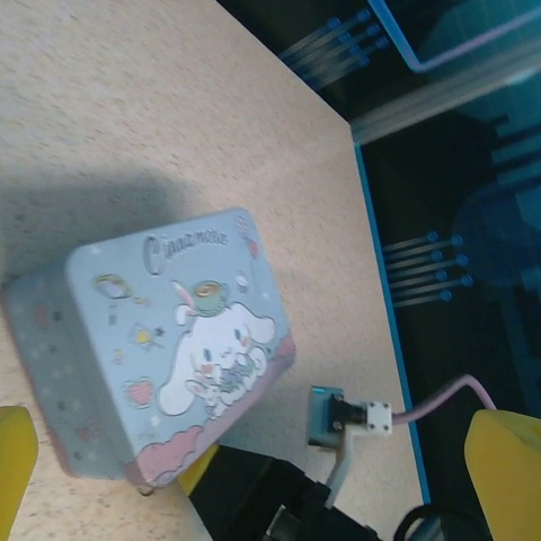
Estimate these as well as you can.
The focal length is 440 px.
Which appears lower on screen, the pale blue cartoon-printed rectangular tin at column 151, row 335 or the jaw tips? the jaw tips
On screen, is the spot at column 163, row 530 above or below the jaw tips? below
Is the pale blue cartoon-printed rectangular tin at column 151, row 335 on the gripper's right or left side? left
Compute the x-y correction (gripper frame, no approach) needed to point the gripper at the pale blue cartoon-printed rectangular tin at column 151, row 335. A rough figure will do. 5 centimetres to the left and 7 centimetres down
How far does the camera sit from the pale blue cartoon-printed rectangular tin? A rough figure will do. ~24 centimetres
